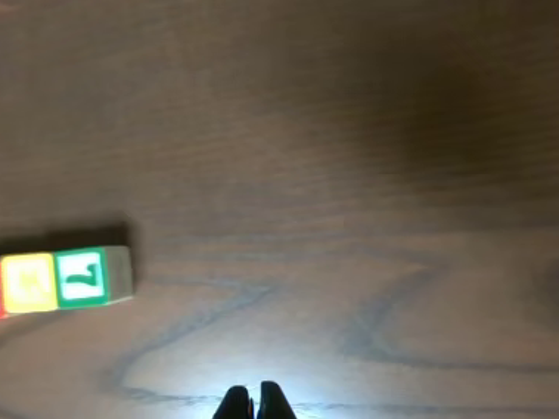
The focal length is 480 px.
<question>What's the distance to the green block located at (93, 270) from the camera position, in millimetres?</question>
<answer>243 millimetres</answer>
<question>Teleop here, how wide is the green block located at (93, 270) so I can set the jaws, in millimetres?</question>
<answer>38 millimetres</answer>
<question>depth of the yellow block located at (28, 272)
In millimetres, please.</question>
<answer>250 millimetres</answer>
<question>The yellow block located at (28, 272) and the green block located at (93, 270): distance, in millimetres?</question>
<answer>37 millimetres</answer>
